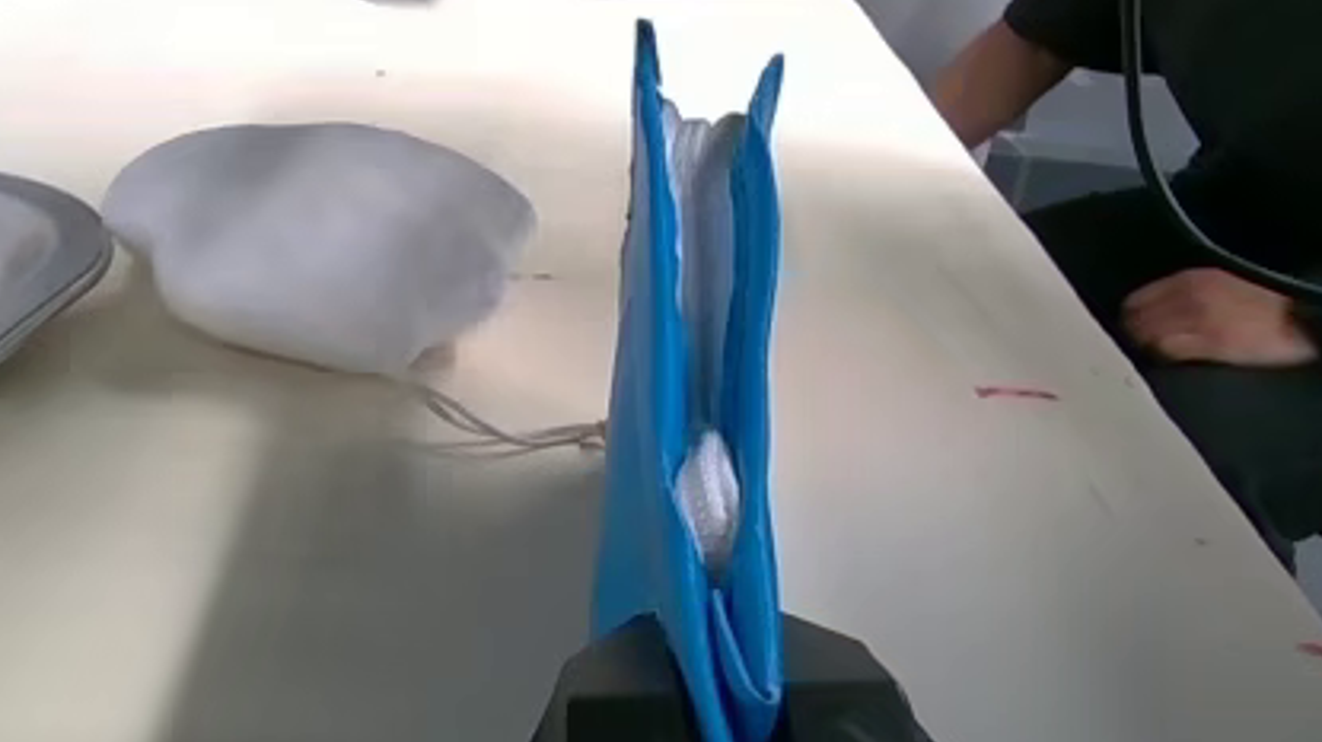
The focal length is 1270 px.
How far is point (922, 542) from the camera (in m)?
0.24
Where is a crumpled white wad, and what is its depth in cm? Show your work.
Position in the image: (316, 240)
Endpoints: (106, 192), (507, 282)
Apparent span = √((507 − 106)² + (282 − 192)²) = 411 px
Physical span ≈ 9.2 cm
Depth = focal length × physical span / apparent span = 1270 × 9.2 / 411 = 28.4 cm
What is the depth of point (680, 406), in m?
0.10
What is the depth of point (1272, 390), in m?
0.91
